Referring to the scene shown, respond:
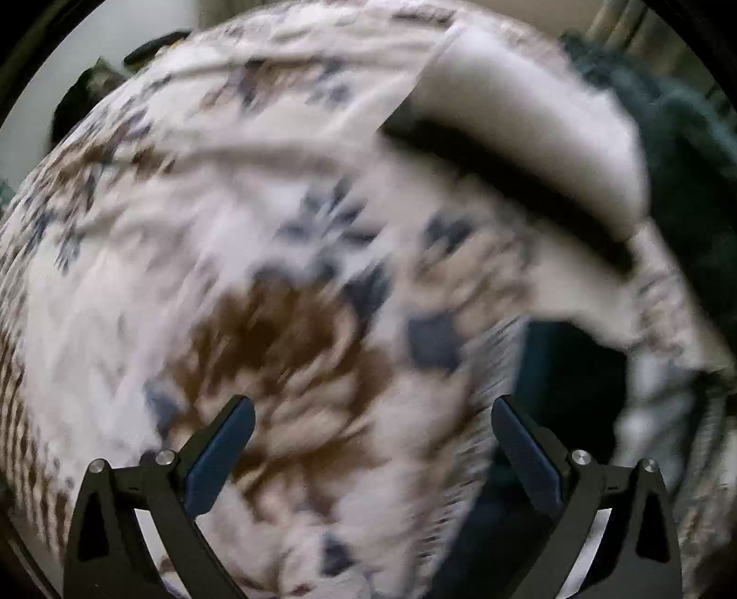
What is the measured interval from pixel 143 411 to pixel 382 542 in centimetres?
19.5

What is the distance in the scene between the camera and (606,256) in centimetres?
22.4

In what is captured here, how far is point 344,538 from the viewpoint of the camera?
136 mm

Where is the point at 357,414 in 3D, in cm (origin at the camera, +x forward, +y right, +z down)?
(16.7, -0.7, 7.1)

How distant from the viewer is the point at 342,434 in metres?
0.161

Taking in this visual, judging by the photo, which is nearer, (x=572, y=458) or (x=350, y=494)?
(x=572, y=458)

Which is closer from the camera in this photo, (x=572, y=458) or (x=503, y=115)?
(x=572, y=458)

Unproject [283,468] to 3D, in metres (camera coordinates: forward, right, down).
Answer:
(0.149, -0.053, 0.104)

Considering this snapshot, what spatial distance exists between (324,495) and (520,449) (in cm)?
12.6

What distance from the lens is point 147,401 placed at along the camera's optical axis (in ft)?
0.509

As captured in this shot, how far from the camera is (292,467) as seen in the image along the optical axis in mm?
150

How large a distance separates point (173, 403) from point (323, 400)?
0.110 meters

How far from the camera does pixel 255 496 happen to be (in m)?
0.139

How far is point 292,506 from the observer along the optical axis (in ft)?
0.459

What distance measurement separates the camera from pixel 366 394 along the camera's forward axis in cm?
17.2

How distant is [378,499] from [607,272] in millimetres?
310

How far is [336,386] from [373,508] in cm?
8.5

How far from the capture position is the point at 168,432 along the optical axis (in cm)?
14.9

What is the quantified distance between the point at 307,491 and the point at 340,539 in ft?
0.136

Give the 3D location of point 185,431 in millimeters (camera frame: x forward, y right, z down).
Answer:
(151, -125, 88)
